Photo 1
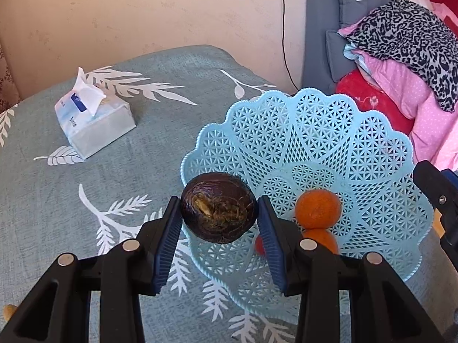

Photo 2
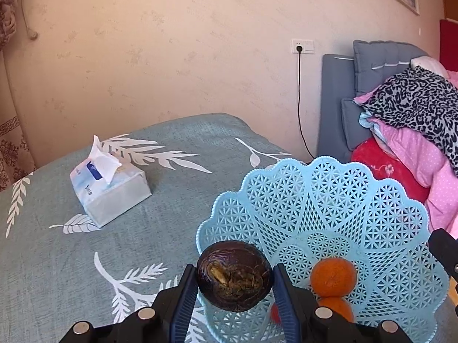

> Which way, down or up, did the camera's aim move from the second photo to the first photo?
down
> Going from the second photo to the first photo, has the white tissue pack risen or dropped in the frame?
risen
